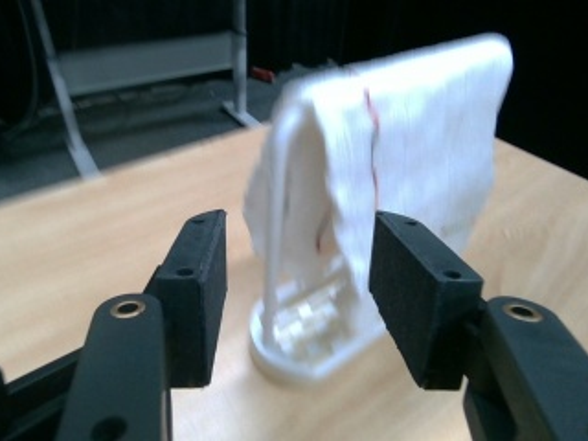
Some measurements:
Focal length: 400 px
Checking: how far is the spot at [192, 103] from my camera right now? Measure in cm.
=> 197.7 centimeters
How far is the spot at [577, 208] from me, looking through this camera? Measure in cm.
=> 45.6 centimeters
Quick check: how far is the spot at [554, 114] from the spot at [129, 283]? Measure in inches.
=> 44.9 inches
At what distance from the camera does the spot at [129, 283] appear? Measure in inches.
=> 12.6 inches
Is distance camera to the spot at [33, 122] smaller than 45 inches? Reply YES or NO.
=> NO
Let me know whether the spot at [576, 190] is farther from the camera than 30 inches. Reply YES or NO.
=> NO
